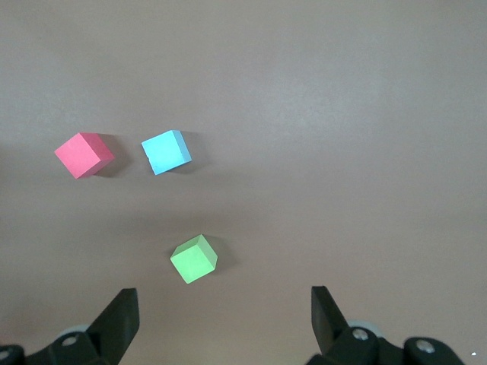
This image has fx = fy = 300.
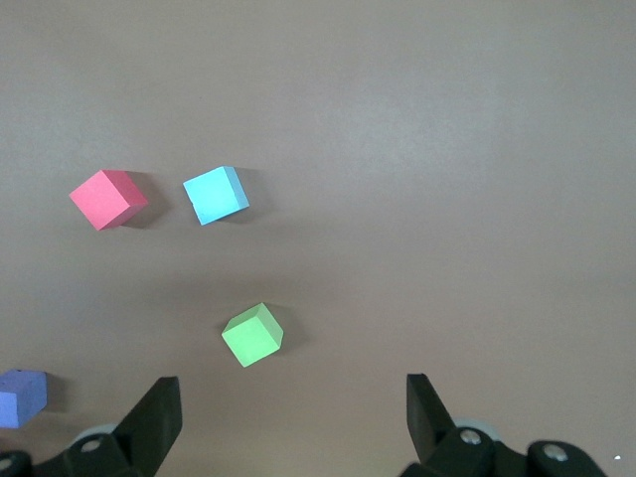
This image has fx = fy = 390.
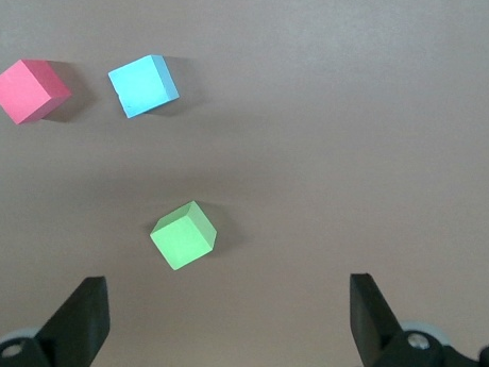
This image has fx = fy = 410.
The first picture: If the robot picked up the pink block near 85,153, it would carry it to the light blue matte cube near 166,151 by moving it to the right in the frame.
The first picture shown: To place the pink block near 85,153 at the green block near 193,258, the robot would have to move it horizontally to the right in the image.
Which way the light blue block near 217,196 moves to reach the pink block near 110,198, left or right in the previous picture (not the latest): left.
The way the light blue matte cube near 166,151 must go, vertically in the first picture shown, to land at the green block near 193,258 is down.
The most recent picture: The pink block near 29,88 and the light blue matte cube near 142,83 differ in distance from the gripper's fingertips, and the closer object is the light blue matte cube.
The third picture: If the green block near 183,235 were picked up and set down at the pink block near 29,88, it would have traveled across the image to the left.
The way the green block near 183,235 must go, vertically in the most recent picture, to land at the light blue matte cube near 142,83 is up.
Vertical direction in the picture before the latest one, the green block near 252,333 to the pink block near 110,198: up.
